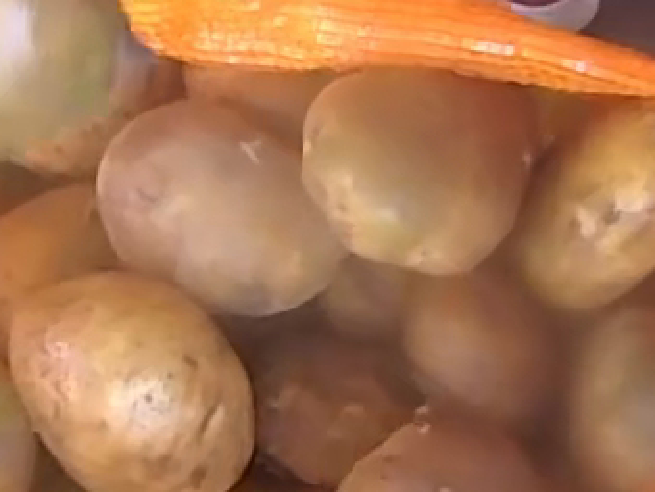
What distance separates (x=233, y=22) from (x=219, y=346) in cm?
10.1

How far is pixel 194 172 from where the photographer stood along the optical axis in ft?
1.09

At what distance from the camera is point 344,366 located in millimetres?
356

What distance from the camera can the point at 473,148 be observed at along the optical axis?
0.31m

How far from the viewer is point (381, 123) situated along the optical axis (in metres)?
0.30

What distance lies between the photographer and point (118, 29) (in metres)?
0.21

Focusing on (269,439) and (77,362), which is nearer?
(77,362)

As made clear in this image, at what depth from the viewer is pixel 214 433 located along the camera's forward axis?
0.33 m

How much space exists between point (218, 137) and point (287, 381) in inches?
3.19

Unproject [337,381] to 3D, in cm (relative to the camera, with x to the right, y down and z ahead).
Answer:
(0.3, 4.3, 34.9)

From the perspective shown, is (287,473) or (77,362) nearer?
(77,362)

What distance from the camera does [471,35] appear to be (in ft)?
1.05

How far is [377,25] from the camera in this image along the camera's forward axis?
0.33 meters

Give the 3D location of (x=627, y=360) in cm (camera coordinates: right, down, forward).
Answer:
(9.1, 3.5, 32.6)

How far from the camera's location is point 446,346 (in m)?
0.34

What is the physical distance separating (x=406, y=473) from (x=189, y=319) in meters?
0.08

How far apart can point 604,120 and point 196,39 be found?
5.14 inches

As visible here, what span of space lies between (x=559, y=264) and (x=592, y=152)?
0.04 meters

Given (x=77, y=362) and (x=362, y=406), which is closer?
(x=77, y=362)

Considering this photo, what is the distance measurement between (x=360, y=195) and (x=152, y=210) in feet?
0.23

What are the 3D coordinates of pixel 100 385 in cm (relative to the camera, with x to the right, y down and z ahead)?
(-6.2, 3.9, 30.6)
